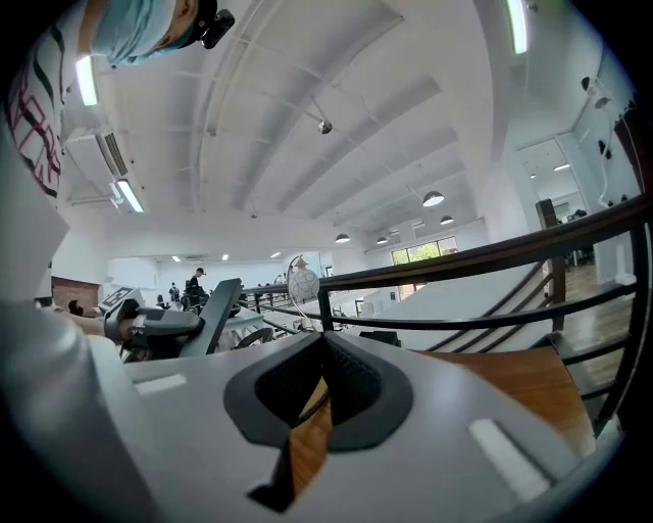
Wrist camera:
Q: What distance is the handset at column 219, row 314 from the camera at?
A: 6.9in
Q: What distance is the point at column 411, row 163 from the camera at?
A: 146.7in
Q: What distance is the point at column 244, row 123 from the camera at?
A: 83.8in
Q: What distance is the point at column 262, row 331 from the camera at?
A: 50.8in
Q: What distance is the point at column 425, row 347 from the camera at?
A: 63.8in
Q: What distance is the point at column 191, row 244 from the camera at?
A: 154.8in
